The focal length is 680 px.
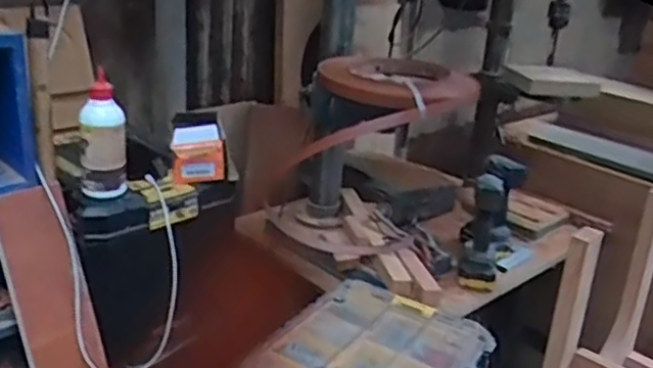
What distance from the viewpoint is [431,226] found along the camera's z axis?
5.585 ft

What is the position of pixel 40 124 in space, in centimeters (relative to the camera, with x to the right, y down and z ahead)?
(-46.4, -9.7, 110.0)

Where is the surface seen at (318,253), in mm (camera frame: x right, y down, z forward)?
(-18, 149, 1467)

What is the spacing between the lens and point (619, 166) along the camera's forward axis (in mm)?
1869

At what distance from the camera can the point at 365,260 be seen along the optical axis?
142.7 centimetres

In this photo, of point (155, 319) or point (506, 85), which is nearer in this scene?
point (155, 319)

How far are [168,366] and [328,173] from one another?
592 millimetres

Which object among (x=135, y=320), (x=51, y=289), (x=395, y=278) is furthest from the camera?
(x=395, y=278)

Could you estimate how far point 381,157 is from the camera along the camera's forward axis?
6.369ft

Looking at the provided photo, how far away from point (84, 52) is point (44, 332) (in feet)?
2.21

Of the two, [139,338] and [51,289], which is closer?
[51,289]

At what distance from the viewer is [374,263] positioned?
4.651 ft

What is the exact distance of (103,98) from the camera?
1.10 m

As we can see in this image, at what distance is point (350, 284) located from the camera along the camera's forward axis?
1352mm

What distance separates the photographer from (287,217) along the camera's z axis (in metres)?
1.63

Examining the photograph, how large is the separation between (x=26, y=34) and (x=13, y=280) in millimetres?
395

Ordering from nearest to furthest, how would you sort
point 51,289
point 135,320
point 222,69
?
1. point 51,289
2. point 135,320
3. point 222,69

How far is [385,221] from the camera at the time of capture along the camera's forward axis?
1.54m

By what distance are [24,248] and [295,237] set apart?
24.91 inches

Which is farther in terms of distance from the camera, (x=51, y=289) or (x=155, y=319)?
(x=155, y=319)

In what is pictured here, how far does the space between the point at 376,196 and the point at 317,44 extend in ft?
1.42

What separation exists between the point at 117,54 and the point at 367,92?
65.6cm

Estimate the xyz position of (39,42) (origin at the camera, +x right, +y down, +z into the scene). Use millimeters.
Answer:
(-470, -231, 1108)
